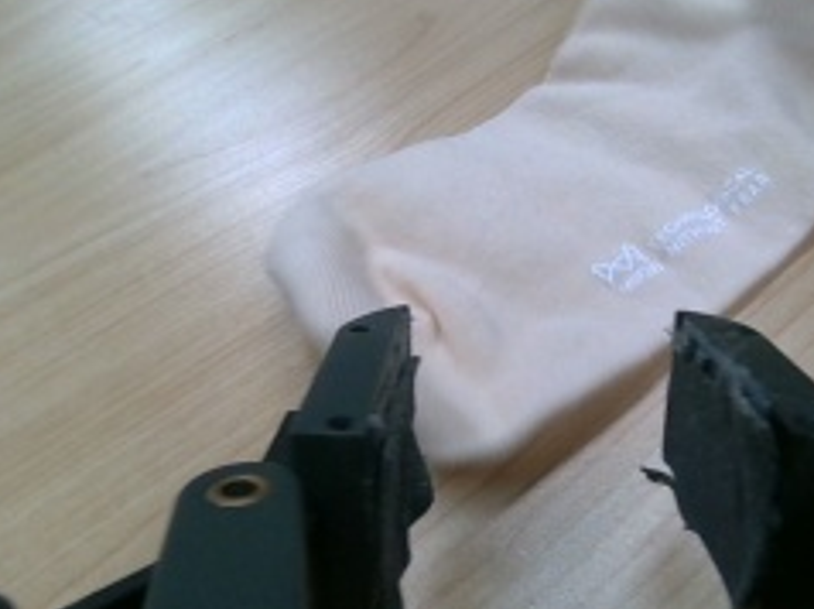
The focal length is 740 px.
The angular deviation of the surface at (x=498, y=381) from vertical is 85°.
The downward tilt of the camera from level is 47°.
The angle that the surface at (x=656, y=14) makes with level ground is 24°.
